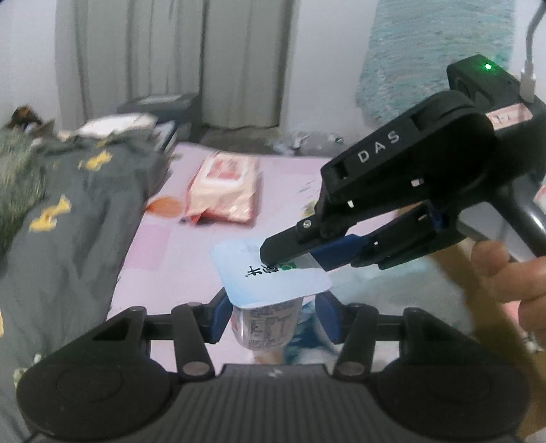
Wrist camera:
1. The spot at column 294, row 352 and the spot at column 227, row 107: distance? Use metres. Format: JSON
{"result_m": 2.307}
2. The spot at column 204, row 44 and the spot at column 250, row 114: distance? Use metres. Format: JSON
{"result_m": 0.790}
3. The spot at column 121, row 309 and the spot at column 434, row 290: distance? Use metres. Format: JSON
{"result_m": 0.327}
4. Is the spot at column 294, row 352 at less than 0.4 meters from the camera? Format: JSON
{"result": true}
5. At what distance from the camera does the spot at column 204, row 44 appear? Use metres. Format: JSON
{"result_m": 1.804}
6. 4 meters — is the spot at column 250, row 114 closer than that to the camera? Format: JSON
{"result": true}
